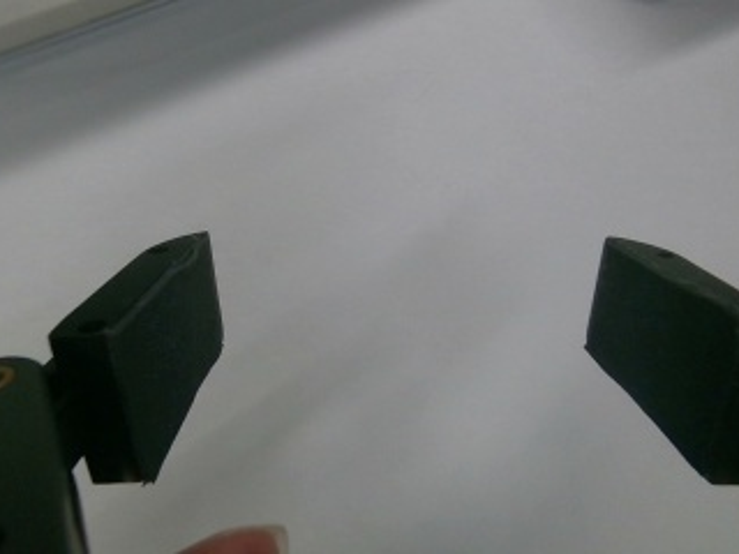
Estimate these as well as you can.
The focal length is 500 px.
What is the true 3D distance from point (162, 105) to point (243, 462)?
Around 5.2 inches

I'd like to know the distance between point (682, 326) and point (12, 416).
Around 3.8 inches

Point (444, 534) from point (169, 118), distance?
Around 6.7 inches

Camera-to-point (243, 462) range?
Around 5.6 inches

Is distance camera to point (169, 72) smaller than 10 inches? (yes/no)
Yes

